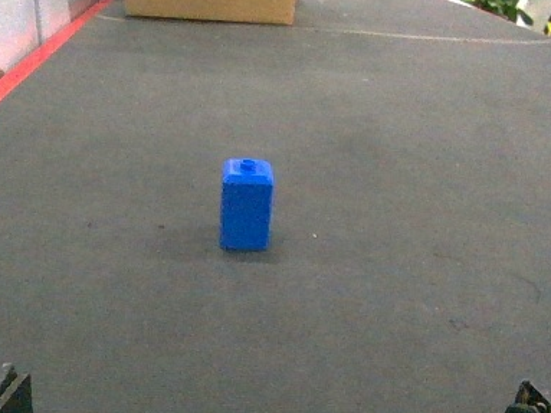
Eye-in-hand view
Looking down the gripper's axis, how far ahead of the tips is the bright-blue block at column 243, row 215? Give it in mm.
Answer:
393
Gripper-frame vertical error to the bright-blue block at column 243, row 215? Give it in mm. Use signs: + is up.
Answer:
-177
